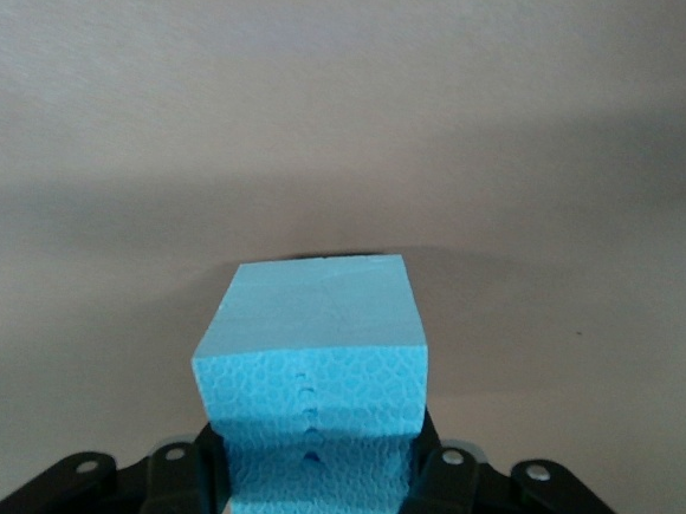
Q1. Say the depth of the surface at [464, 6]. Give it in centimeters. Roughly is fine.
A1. Around 15 centimeters.

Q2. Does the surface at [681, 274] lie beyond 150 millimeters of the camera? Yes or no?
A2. yes

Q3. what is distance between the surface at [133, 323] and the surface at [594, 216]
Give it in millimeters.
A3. Straight line: 197 millimeters.

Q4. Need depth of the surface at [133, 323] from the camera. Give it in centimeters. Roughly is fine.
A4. The camera is 20 centimeters from the surface at [133, 323].

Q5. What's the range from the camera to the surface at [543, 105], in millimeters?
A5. About 164 millimeters from the camera.

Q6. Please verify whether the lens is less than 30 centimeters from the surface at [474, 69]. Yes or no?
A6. yes

